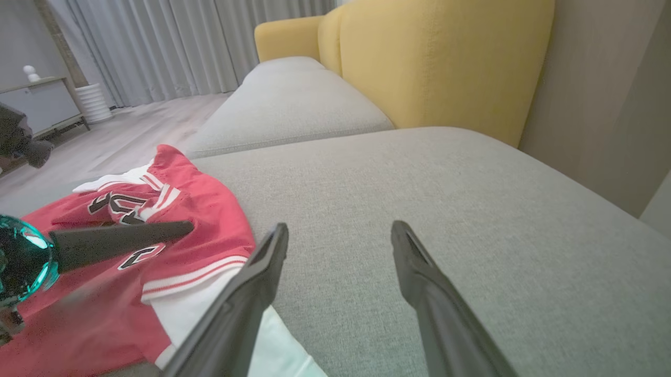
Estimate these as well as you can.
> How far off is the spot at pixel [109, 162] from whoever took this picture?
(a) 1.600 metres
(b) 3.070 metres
(a) 1.600 metres
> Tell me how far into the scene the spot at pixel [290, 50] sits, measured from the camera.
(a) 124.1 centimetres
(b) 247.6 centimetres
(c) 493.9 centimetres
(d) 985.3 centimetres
(b) 247.6 centimetres
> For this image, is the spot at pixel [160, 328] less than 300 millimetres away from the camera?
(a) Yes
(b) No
(a) Yes
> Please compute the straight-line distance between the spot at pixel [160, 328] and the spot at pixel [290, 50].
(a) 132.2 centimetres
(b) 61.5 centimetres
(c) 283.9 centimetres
(c) 283.9 centimetres
